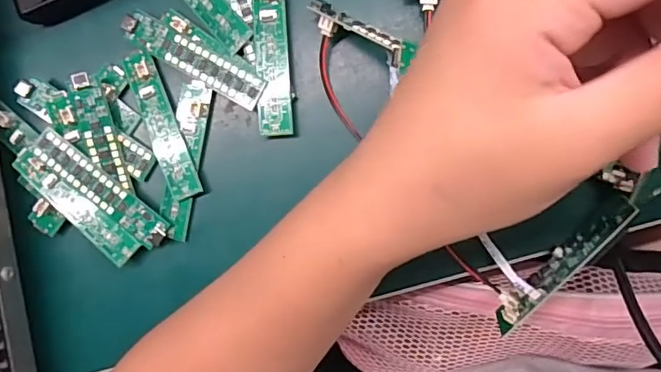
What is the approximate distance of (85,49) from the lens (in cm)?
29.0

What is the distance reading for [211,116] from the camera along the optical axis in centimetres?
28.0

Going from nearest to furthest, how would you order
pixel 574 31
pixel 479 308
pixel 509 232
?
pixel 574 31 → pixel 509 232 → pixel 479 308

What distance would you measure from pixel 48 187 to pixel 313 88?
15.2 centimetres

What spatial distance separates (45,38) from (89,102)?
2.16 inches

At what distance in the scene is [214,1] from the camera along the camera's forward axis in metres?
0.270

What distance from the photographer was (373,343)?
344mm

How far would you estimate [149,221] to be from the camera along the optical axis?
0.913 ft

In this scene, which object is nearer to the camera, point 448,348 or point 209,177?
point 209,177

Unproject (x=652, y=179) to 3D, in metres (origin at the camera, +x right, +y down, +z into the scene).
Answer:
(0.108, -0.003, 0.184)

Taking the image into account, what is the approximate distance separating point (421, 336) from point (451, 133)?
0.219m

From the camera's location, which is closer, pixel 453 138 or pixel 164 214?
pixel 453 138

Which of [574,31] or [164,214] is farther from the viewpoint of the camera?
[164,214]

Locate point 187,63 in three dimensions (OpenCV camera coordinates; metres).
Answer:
(-0.075, -0.065, 0.271)

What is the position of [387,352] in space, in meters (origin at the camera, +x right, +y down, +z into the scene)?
(0.036, 0.106, 0.345)

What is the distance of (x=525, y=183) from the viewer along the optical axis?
137mm

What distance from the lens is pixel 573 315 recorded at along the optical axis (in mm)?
293

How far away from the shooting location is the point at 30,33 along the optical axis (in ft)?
0.952

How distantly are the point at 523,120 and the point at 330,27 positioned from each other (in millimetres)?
148

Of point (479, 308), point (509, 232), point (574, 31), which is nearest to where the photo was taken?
point (574, 31)

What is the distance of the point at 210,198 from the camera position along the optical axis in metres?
0.285

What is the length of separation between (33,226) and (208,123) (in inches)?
4.46

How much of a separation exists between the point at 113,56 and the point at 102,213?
0.087 m
